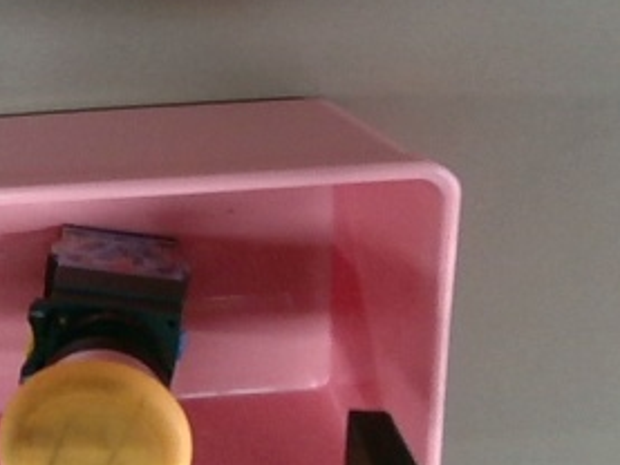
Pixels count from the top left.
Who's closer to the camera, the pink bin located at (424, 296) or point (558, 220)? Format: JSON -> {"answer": "pink bin located at (424, 296)"}
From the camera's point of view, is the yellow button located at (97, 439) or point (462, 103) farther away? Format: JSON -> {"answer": "point (462, 103)"}
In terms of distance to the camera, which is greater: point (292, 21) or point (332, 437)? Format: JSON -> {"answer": "point (332, 437)"}
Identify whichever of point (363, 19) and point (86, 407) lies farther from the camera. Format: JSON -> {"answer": "point (363, 19)"}
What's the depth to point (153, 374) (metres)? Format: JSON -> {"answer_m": 0.179}
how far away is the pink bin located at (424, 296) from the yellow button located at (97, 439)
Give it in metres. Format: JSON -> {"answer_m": 0.075}
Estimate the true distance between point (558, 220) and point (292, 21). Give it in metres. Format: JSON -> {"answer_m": 0.102}
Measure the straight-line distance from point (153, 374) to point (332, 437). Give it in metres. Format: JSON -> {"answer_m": 0.097}
